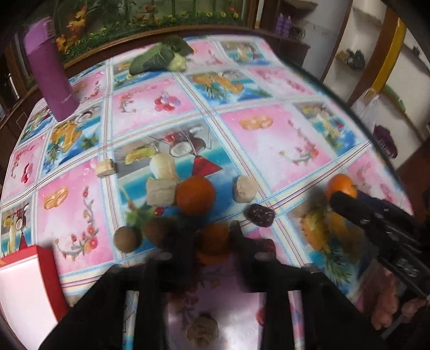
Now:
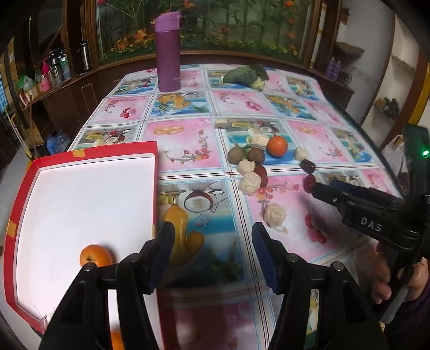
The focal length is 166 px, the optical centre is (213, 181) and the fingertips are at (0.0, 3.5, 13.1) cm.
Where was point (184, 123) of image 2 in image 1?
[68, 179]
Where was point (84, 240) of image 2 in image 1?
out of view
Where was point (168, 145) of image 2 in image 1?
[57, 229]
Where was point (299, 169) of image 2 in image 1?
[245, 223]
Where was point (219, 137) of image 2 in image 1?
[107, 197]
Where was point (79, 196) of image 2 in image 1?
out of view
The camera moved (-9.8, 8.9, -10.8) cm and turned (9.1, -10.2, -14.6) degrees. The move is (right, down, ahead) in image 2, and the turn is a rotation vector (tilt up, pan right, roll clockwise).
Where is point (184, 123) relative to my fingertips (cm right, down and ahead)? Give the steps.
Match in image 1: (68, 179)
Lens distortion: too large to triangulate
Depth ~ 29.2 cm
Right of the camera ~ -5.4 cm
Down from the camera ~ -10.9 cm
Offset = (right, down, depth) - fingertips = (-5.4, -10.9, 29.2) - (0.0, 3.5, 13.1) = (-5.4, -14.4, 16.1) cm
Is that point where the fingertips would close? no
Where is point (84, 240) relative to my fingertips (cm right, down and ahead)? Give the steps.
Match in image 1: out of view, so can't triangulate
Depth ~ 14.0 cm
Right of the camera ~ -15.0 cm
Down from the camera ~ 6.8 cm
Offset = (right, down, depth) - fingertips = (-15.0, 6.8, 14.0) - (0.0, 3.5, 13.1) = (-15.0, 3.3, 0.9) cm
Is that point where the fingertips would close? no
